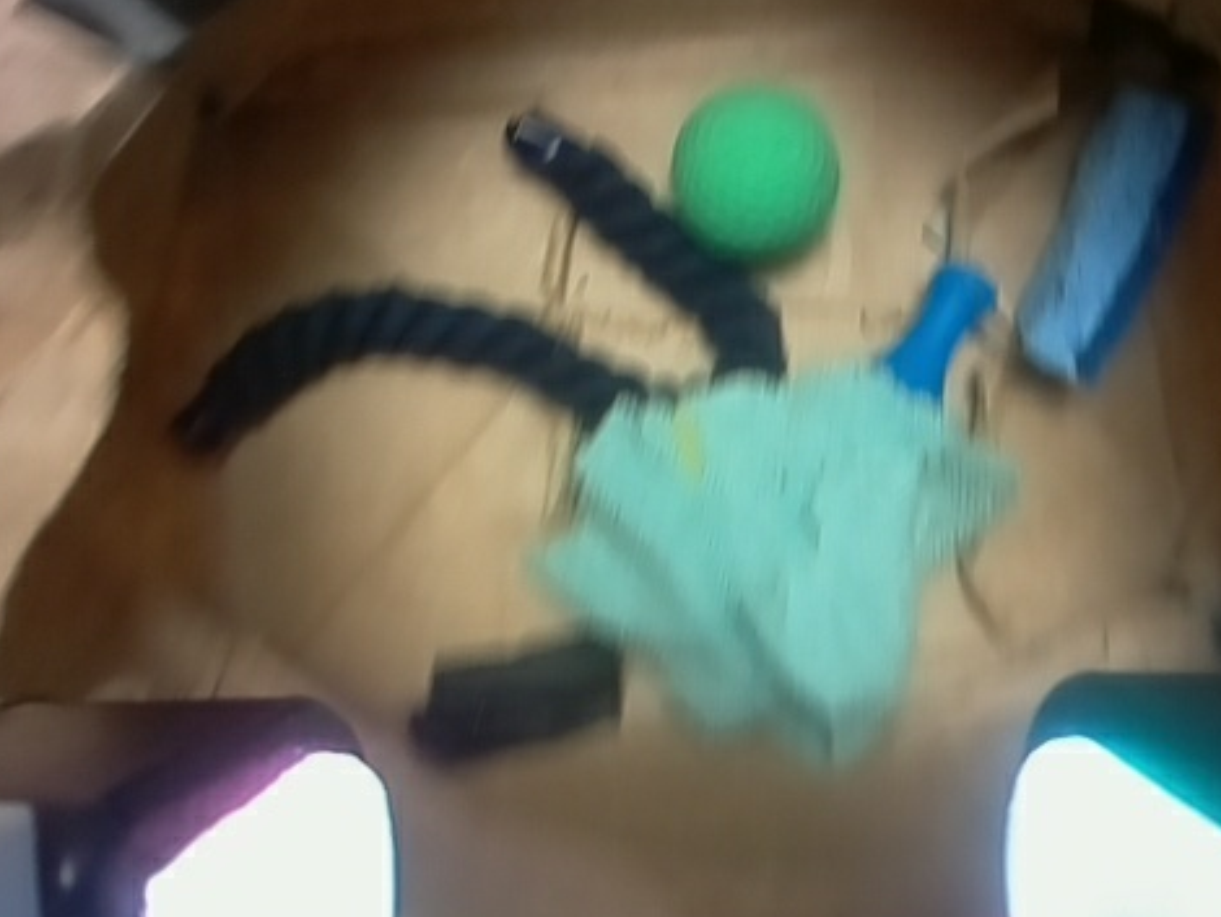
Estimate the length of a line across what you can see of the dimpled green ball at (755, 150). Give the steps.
Physical size ≈ 4.5 cm
Edges: (755, 87), (755, 266)
Apparent size = 266 − 87 = 179 px
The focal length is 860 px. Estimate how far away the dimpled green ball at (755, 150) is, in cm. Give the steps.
Depth = focal length × physical size / apparent size = 860 × 4.5 / 179 = 21.6 cm
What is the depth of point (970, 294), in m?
0.22
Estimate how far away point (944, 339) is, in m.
0.22
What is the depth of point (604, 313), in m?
0.23
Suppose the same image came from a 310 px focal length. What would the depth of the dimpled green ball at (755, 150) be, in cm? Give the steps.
Depth = focal length × physical size / apparent size = 310 × 4.5 / 179 = 7.8 cm
